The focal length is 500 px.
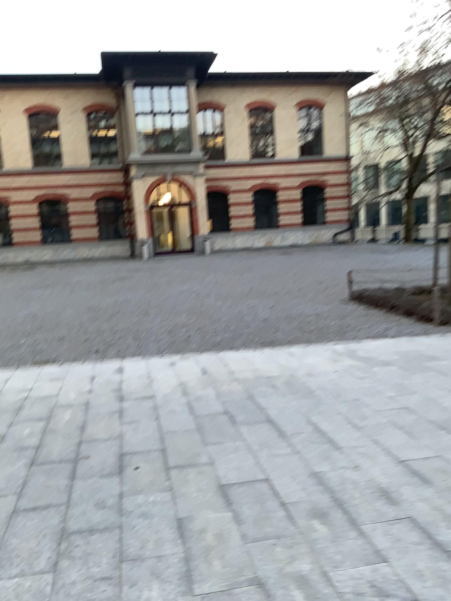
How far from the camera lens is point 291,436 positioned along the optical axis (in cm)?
364

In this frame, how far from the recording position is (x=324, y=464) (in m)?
3.19

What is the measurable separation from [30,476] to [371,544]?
2.09 meters

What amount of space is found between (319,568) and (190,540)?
637 millimetres

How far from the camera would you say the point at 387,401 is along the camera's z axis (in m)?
4.31

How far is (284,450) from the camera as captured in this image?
3.41 m

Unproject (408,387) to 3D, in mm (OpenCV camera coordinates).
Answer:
(1714, 870, 4660)

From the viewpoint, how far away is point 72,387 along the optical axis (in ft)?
16.3

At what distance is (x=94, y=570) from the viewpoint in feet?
7.43

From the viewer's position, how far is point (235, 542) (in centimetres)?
244

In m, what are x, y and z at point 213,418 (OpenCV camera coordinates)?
(-0.09, 1.00, 4.05)

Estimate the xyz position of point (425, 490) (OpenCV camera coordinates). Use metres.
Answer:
(1.14, 1.12, 2.85)

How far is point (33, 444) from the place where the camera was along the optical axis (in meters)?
3.70

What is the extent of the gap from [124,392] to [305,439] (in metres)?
1.92

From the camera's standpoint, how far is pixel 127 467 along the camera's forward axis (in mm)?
3240

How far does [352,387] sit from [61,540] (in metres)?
3.03
